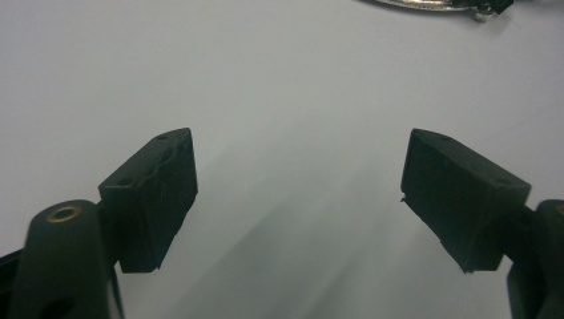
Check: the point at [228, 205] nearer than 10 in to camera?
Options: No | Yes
Yes
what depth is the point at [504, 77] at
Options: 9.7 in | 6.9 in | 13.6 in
6.9 in
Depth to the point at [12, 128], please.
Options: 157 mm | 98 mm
157 mm
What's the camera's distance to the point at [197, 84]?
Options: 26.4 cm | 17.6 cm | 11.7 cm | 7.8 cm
17.6 cm
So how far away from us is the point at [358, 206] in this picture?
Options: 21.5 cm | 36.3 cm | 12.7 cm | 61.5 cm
12.7 cm
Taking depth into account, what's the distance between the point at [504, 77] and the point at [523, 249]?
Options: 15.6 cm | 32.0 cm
15.6 cm
